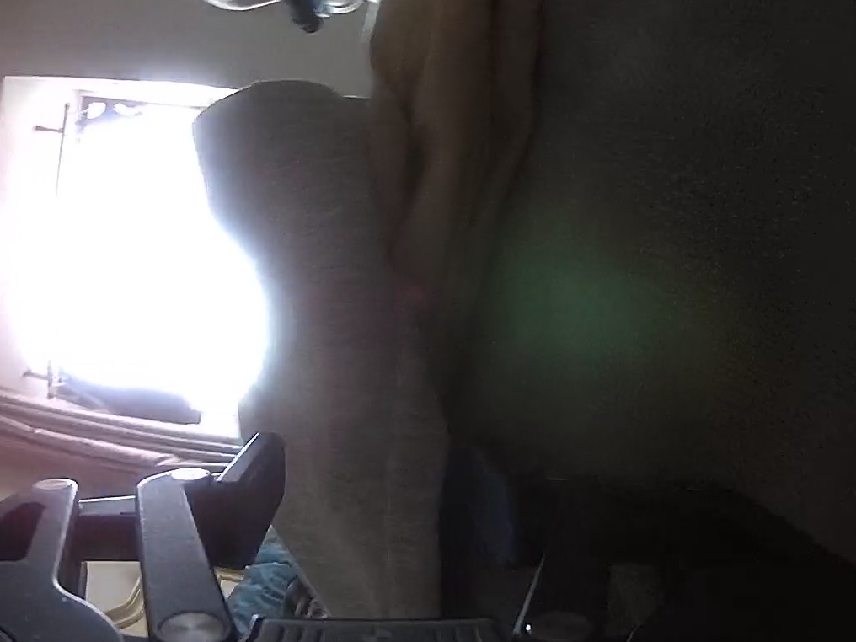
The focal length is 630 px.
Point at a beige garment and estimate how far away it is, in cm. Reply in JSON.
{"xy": [455, 33], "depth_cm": 15.7}
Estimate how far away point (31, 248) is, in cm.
280.1
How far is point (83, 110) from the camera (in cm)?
274.2
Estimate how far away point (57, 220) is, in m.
2.81
